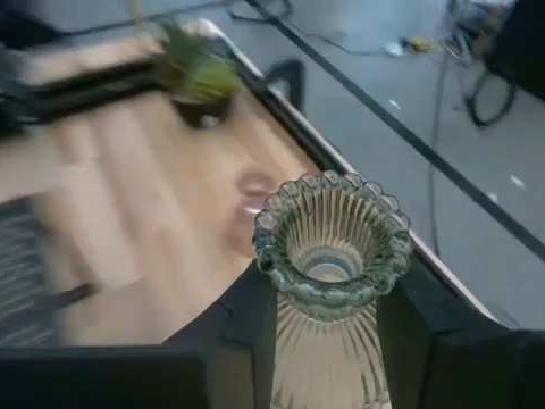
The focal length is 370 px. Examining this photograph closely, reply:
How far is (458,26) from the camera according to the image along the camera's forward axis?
2.541 metres

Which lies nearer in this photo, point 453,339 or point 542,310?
point 453,339

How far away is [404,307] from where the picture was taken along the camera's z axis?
73 millimetres

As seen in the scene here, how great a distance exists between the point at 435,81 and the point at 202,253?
2185 millimetres

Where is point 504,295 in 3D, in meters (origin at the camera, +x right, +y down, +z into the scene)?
(0.846, 0.332, 1.295)

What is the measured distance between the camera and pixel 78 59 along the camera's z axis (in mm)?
646

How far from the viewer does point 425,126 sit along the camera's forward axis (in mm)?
1887

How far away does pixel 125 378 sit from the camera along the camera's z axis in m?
0.037

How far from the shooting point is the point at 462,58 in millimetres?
2319

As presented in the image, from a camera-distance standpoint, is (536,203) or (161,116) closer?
(161,116)

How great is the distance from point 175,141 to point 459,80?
2180 mm

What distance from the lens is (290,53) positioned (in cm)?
230.7

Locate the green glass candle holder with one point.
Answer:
(329, 267)

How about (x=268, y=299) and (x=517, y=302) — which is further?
(x=517, y=302)

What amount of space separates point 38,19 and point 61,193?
0.640 feet

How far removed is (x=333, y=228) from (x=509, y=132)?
2191mm

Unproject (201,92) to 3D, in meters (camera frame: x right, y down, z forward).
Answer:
(-0.094, -0.149, 0.494)

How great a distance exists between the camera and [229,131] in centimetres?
54.1
